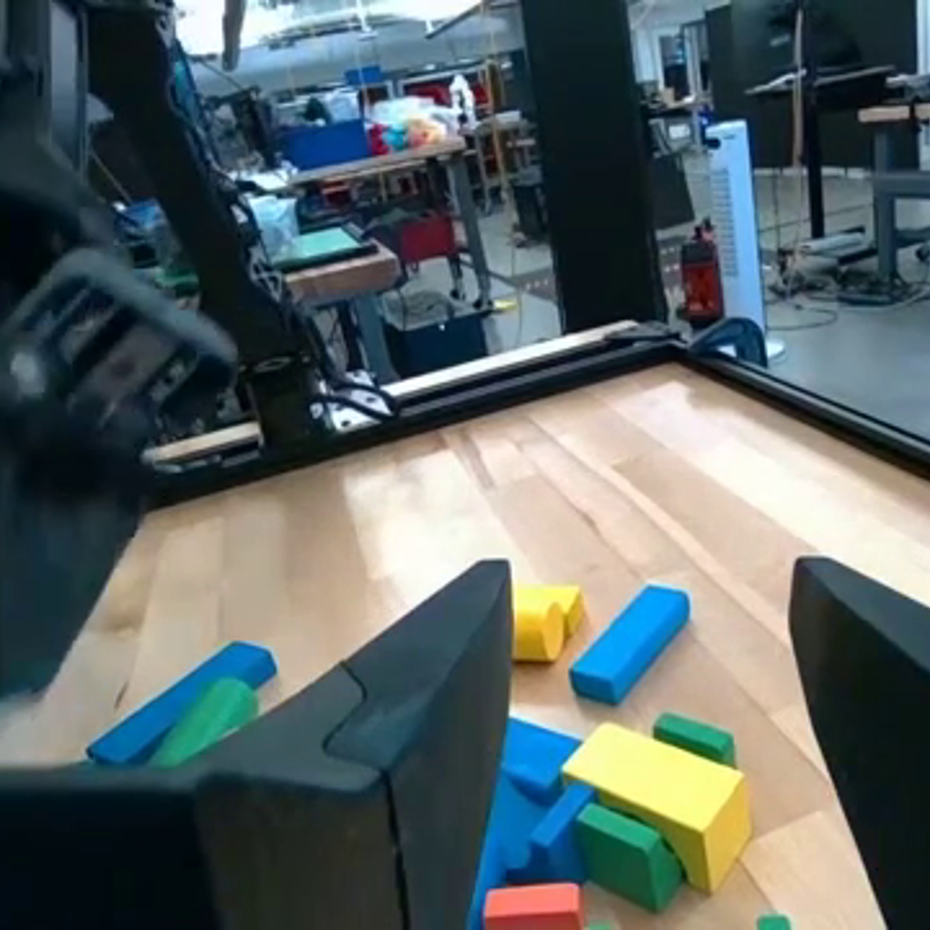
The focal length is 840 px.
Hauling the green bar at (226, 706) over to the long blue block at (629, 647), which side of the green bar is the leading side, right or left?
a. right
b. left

a

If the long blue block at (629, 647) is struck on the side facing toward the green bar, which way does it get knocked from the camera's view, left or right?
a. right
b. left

a

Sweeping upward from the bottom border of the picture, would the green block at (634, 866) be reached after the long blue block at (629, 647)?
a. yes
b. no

b

